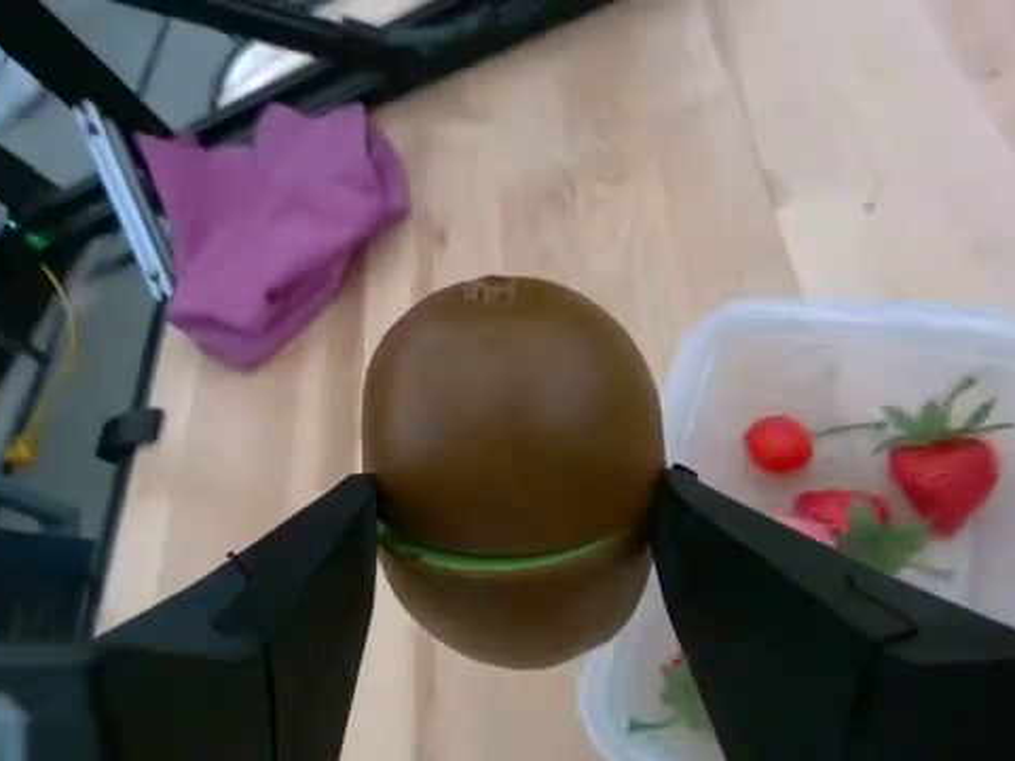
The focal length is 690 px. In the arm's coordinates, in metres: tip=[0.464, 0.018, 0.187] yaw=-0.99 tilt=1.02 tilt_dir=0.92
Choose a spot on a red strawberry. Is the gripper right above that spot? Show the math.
Red strawberry: at (821, 506)
Going straight down, the gripper lands at: (513, 500)
Error right in the image ≈ 0.048 m
Error up in the image ≈ 0.049 m
Image right, in the arm's axes = (cos(yaw), sin(yaw)) = (cos(-0.99), sin(-0.99)) = (0.549, -0.836)
Image up, in the arm's axes = (-sin(yaw), cos(yaw)) = (0.836, 0.549)
Move = error right × image right + error up × image up = 0.048 × (0.549, -0.836) + 0.049 × (0.836, 0.549) = (0.067, -0.013) m
Target = tip + move = (0.464, 0.018) + (0.067, -0.013) = (0.531, 0.005) m
Distance to move = √(0.067² + (-0.013)²) = 0.068 m
Lined up (within 0.02 m)? 0.068 ≥ 0.02, so no
